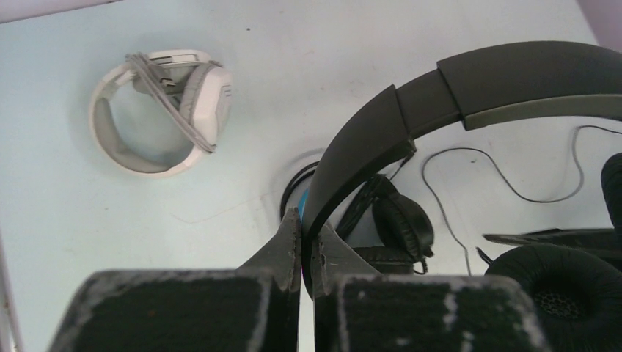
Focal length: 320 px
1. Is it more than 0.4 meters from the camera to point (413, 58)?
Yep.
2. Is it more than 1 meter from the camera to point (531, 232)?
Nope.
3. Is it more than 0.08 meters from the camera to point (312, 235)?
Yep.
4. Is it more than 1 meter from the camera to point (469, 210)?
Nope.
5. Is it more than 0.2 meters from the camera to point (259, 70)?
Yep.
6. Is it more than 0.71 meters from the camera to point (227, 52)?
Nope.
